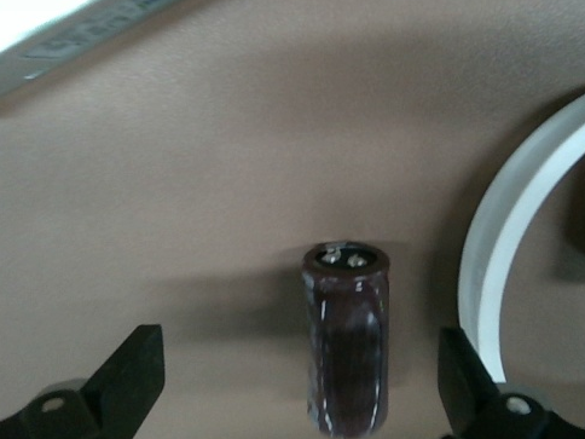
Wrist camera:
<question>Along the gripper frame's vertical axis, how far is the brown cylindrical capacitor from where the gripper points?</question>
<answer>1 cm up.</answer>
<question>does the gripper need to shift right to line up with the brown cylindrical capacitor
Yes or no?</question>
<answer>Yes.</answer>
